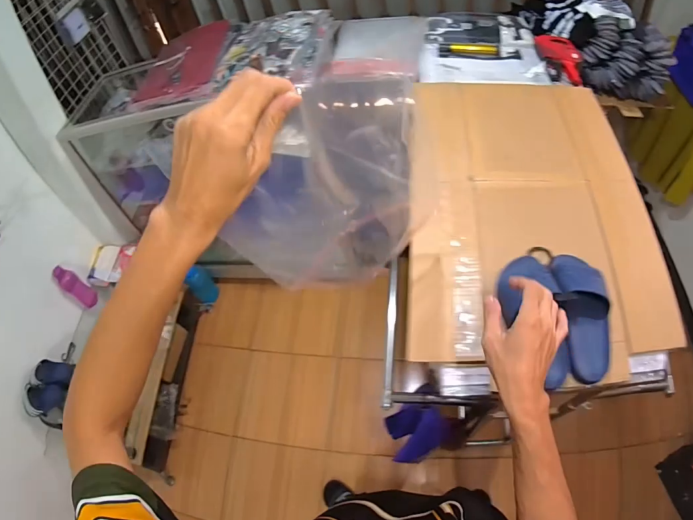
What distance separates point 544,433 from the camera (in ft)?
1.25

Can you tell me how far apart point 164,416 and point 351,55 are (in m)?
1.52

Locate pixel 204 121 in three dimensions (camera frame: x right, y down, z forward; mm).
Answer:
(-103, -98, 267)

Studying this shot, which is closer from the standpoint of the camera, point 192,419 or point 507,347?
point 507,347

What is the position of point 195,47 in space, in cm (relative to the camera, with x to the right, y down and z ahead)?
(-46.6, -63.5, 105.0)

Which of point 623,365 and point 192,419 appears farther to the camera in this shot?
point 192,419

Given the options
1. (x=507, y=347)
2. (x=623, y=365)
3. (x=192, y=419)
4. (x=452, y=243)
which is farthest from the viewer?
(x=192, y=419)

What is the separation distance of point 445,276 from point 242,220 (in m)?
1.06

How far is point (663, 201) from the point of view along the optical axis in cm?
143.5

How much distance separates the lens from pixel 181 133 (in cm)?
28.5

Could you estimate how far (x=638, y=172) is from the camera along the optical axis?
149.4 centimetres

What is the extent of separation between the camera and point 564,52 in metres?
0.93

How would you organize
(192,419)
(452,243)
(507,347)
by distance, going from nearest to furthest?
(507,347) → (452,243) → (192,419)

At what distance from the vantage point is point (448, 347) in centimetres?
61.0

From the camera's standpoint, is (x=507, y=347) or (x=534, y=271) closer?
(x=507, y=347)

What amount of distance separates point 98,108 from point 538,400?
170.4 centimetres

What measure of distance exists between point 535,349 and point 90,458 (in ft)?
1.54

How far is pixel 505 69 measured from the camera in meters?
0.98

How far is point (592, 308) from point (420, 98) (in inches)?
25.29

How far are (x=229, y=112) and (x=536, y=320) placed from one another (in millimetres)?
373

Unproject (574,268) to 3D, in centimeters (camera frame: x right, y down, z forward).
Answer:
(37.5, 1.6, 59.8)

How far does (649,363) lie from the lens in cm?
52.7

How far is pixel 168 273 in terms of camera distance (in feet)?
1.02
